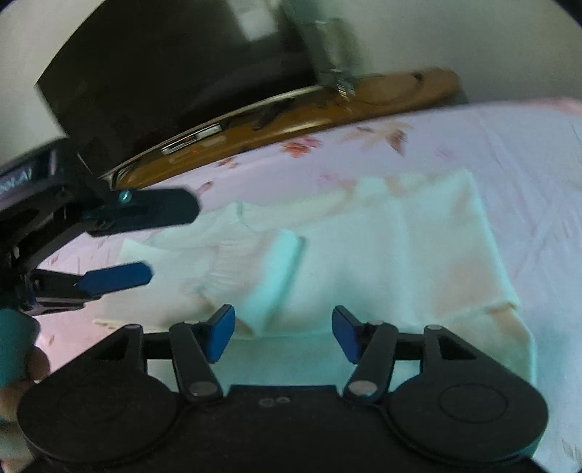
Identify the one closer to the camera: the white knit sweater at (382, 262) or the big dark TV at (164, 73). white knit sweater
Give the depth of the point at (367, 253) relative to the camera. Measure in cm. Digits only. 21.8
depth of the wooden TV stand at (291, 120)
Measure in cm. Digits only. 75.3
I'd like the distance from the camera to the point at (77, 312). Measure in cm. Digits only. 32.1
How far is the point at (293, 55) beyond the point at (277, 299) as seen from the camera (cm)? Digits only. 45.4
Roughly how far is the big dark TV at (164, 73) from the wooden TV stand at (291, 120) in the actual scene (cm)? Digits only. 50.2
